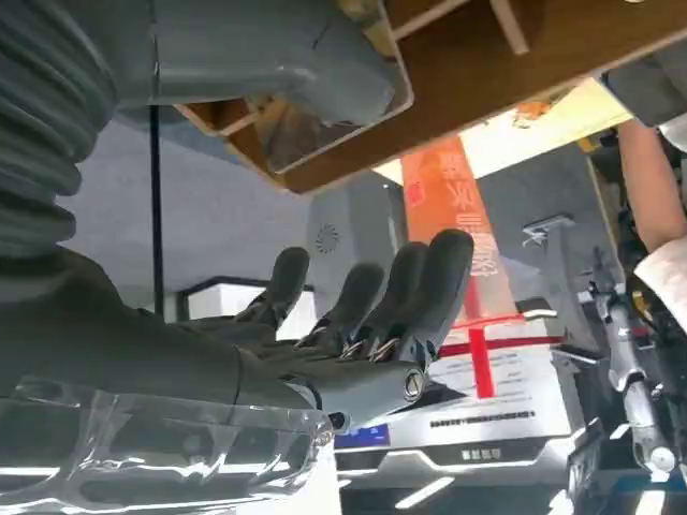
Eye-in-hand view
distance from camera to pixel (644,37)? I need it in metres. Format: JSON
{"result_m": 0.12}
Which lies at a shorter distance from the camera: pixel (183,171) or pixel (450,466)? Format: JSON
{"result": "pixel (183,171)"}
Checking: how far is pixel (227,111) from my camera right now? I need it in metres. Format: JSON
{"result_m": 0.17}
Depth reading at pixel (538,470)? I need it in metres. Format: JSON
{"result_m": 5.29}
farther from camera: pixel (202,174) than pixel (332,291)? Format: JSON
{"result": true}
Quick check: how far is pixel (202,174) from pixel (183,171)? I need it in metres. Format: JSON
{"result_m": 0.08}
